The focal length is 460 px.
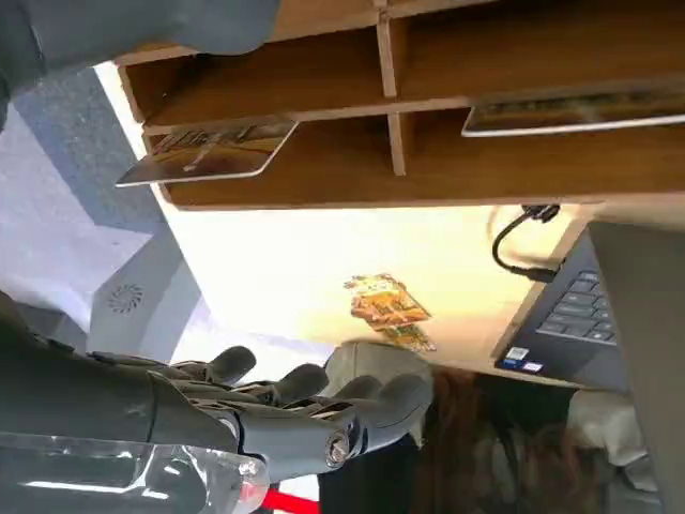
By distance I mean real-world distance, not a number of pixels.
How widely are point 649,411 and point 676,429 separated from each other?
0.040ft

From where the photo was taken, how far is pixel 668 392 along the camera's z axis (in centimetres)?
24.5

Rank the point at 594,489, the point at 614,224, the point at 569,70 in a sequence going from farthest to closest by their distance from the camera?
1. the point at 594,489
2. the point at 614,224
3. the point at 569,70

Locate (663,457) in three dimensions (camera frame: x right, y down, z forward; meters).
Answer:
(0.143, 0.090, 0.220)

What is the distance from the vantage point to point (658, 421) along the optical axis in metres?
0.233

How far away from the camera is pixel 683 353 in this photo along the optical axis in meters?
0.263

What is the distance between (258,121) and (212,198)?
0.038 meters

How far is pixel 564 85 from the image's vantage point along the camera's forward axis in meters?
0.138

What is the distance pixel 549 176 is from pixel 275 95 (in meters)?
0.098

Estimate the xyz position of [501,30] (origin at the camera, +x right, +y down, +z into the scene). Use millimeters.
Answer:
(56, -80, 169)

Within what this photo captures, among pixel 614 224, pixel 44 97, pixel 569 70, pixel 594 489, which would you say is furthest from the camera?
pixel 44 97

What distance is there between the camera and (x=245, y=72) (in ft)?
0.617

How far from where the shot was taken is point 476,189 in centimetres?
15.7

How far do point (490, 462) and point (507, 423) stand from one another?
2.27 inches

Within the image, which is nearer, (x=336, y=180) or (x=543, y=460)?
(x=336, y=180)

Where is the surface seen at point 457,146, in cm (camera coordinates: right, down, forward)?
(4.2, -4.1, 17.4)

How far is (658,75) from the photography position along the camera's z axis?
132 mm

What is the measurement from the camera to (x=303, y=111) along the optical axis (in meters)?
0.159

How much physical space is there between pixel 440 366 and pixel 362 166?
49.2 cm

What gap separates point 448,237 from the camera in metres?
0.400

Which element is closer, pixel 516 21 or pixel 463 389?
pixel 516 21

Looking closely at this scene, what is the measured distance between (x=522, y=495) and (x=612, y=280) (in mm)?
393

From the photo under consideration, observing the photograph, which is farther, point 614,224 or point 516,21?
point 614,224
